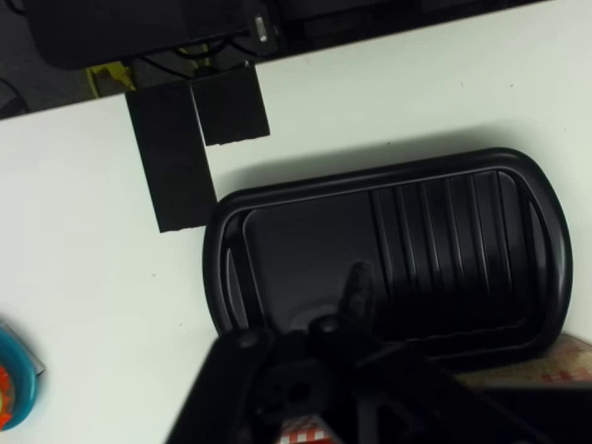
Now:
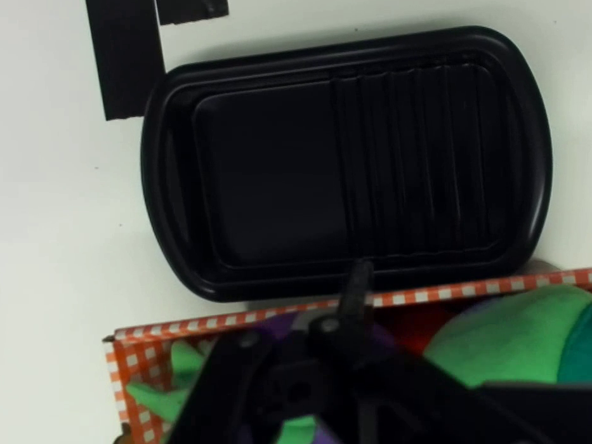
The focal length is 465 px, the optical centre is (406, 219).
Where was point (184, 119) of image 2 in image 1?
[237, 232]
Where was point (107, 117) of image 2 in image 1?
[161, 230]
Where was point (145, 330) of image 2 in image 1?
hidden
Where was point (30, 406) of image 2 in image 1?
out of view
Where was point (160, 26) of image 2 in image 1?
[207, 147]
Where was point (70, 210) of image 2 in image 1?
[132, 314]
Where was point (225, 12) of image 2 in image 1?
[267, 133]
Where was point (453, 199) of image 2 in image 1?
[482, 286]
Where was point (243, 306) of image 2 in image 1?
hidden
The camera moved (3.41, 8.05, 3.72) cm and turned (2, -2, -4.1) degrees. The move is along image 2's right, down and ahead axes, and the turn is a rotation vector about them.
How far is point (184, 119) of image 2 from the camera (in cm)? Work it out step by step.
Same point in image 1: (237, 232)
Lens distortion: small
Without the rotation = (237, 232) rotated by (-2, 2, 4.1) degrees = (254, 237)
Disparity in y = 237 - 119 = 118 px
Pixels from centre = 237 - 219 = 18 px
Depth = (focal length * move down - pixels from centre * move ahead) / disparity = (465 * 8.05 - 18 * 3.72) / 118 = (3743.25 - 66.96) / 118 = 3676.29 / 118 = 31.2 cm
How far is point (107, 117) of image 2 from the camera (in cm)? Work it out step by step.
Same point in image 1: (161, 230)
Lens distortion: small
Without the rotation = (161, 230) rotated by (-2, 2, 4.1) degrees = (180, 229)
Disparity in y = 229 - 117 = 112 px
Pixels from centre = 229 - 219 = 10 px
Depth = (focal length * move down - pixels from centre * move ahead) / disparity = (465 * 8.05 - 10 * 3.72) / 112 = (3743.25 - 37.2) / 112 = 3706.05 / 112 = 33.1 cm
